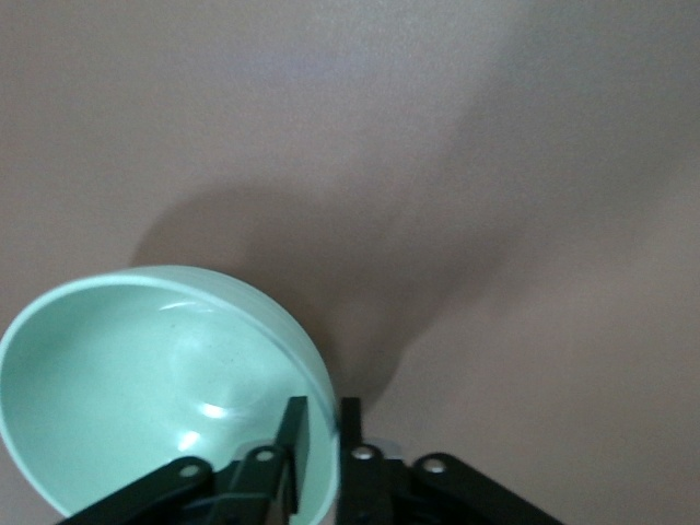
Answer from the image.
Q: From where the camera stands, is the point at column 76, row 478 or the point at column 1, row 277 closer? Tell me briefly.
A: The point at column 76, row 478 is closer to the camera.
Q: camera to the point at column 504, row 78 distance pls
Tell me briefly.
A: Looks like 6.4 in.
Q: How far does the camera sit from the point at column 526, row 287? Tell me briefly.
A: Its depth is about 7.2 in.
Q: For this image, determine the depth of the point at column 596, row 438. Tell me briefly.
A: Roughly 7.9 in.
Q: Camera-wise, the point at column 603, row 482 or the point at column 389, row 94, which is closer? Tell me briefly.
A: That would be the point at column 389, row 94.
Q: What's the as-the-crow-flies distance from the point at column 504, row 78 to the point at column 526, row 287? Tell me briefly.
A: About 3.4 in apart.
